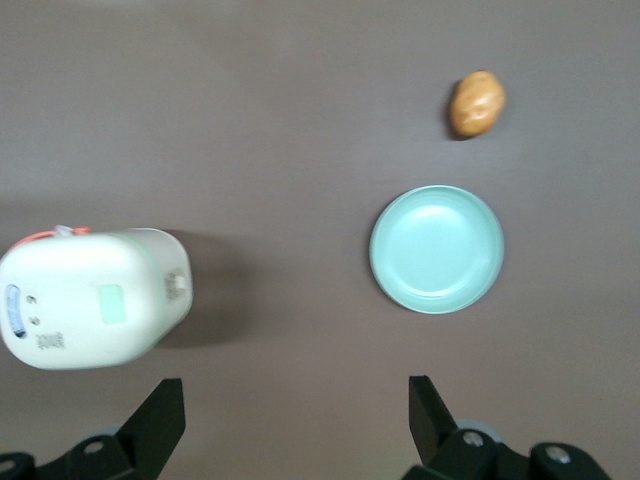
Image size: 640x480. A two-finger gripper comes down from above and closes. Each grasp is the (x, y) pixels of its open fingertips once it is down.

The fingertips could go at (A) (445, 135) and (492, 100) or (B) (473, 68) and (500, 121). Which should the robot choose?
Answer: B

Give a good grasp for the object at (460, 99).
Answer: [[447, 95], [500, 117]]

